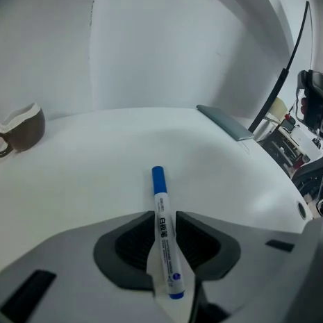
I'm trying to tell which is farther from the camera, the desk near (81, 160) or the spot at (166, 114). -> spot at (166, 114)
Compute the depth difference, the spot at (227, 134) minus the spot at (79, 108). In meters, please. Number only. -> 0.074
Need the camera-distance difference: the spot at (228, 77) minus the whole marker near (158, 188). In meters, please. Number only. -> 0.390
Camera-to-spot at (242, 132) range? In meters, please. Number only. -> 0.310
Is the spot at (152, 88) less than 0.3m from the camera? -> No.
Guess how far the spot at (149, 192) is from the lens. In meters, please. Number only. -> 0.131
